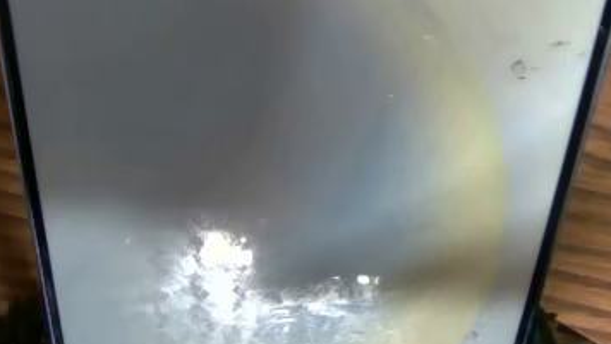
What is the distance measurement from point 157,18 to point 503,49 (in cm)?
4.2

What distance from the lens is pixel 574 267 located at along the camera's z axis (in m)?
0.10

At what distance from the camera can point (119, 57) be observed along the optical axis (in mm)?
66

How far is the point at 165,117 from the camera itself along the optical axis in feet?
0.23

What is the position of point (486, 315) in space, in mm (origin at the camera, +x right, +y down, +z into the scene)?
(28, 22, 88)

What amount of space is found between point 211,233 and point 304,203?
0.01 metres

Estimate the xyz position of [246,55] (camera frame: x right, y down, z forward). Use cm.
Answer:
(-0.7, -1.4, 6.7)

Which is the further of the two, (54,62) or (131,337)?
(131,337)

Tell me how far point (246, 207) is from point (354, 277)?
0.065 ft

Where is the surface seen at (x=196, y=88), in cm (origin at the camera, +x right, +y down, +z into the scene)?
(-1.4, -1.0, 6.8)

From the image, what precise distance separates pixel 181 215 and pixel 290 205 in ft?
0.05

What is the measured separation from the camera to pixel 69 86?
2.65 inches

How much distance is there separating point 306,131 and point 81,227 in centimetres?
3.4

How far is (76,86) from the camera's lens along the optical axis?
0.221 ft

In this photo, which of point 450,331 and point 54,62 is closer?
point 54,62

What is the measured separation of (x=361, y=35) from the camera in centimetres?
6.6

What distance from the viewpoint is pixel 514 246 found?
8.3 cm

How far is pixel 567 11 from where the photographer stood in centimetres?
6.7

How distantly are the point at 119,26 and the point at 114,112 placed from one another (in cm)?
1.1

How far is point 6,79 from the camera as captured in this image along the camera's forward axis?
70 millimetres
